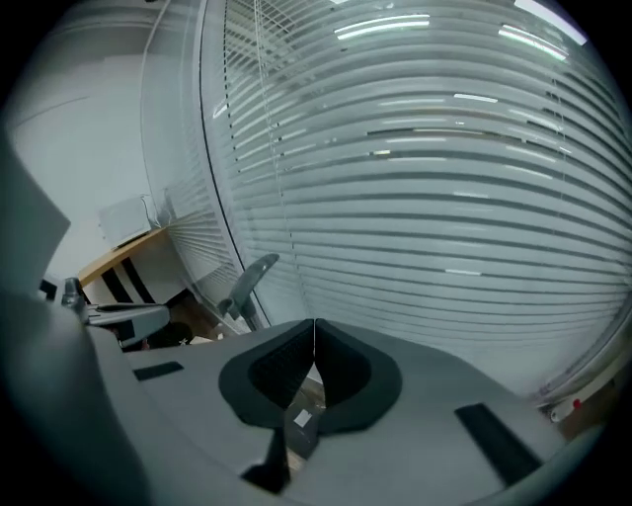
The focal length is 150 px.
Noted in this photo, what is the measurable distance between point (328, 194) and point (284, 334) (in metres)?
0.171

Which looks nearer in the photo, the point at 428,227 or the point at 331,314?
the point at 428,227

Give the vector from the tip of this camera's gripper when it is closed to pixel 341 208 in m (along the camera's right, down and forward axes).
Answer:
(0.038, -0.109, 0.086)

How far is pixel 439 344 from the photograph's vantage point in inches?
8.04

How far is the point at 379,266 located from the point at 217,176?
36.2 centimetres

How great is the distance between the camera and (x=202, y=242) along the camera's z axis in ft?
1.623

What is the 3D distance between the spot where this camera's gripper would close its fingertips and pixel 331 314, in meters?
0.214

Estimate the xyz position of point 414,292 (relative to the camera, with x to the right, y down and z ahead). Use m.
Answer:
(0.140, 0.061, 0.192)

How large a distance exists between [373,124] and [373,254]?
0.528 ft

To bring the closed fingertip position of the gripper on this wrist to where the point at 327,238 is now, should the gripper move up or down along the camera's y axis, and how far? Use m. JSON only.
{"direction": "up", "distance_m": 0.071}

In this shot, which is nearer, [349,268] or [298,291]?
[349,268]

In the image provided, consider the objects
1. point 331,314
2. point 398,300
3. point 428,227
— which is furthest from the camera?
point 331,314

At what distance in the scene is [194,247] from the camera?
0.589 meters

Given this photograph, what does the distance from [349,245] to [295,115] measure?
197 millimetres

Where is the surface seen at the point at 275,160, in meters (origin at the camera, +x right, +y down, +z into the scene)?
(-0.066, -0.138, 0.204)

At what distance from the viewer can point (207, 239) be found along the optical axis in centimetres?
45.5

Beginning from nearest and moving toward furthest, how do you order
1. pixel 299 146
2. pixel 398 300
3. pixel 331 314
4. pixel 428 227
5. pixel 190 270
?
pixel 428 227
pixel 299 146
pixel 398 300
pixel 331 314
pixel 190 270

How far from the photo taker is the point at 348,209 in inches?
7.42

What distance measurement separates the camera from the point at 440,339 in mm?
200

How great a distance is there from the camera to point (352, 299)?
0.254 m

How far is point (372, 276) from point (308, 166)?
7.14 inches

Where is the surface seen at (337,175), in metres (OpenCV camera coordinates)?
(0.024, -0.094, 0.175)

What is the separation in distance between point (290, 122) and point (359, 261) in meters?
0.222

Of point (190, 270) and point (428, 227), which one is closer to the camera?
point (428, 227)

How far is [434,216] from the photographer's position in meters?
0.143

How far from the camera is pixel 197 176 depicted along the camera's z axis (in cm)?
32.9

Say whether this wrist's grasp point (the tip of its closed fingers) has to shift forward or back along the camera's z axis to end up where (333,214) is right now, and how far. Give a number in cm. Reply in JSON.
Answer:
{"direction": "forward", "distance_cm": 9.5}
